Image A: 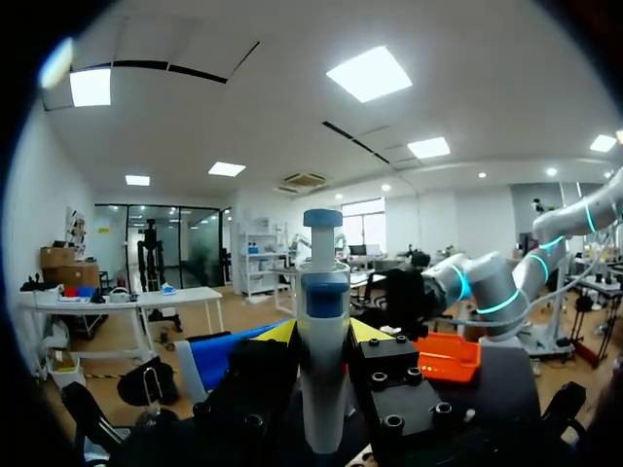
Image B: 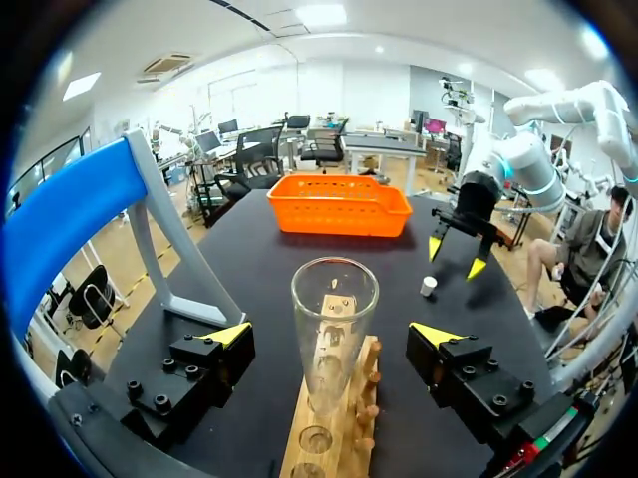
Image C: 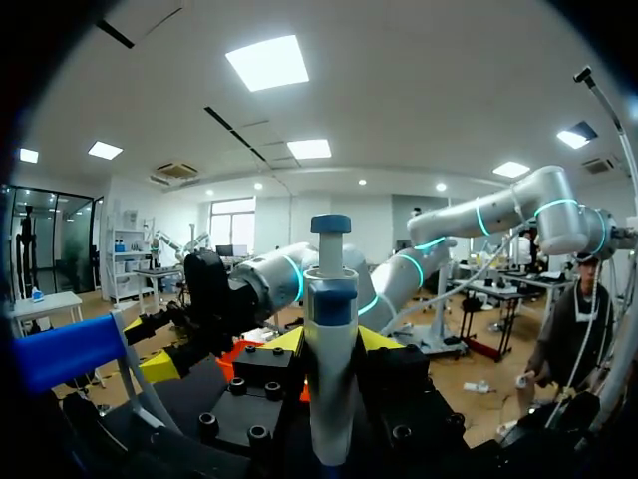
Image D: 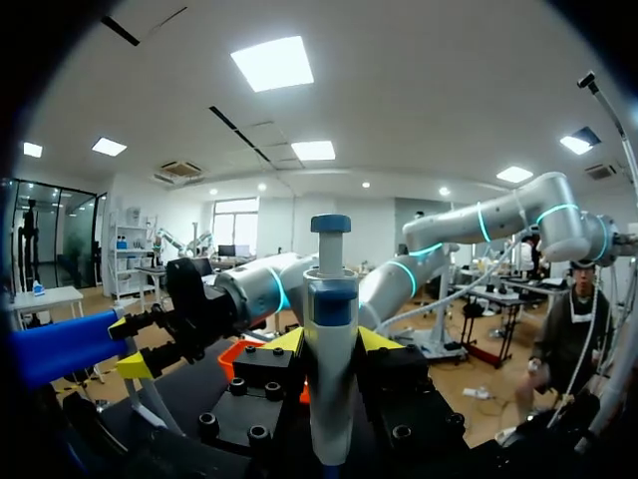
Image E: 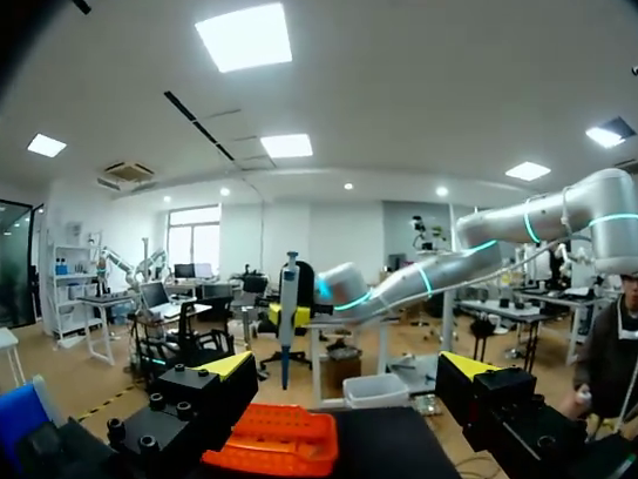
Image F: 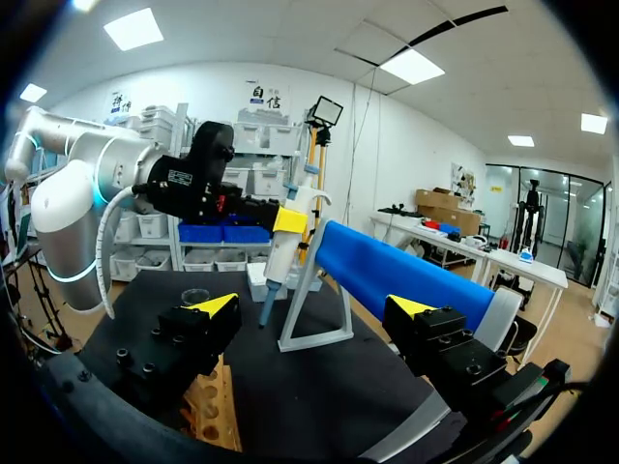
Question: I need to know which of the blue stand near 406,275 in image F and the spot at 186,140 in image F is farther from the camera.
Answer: the spot at 186,140 in image F

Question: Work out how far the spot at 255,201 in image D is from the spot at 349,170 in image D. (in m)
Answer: 3.23 metres

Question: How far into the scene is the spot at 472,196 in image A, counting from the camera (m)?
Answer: 3.99 metres

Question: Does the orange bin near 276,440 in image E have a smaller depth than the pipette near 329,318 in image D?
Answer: no

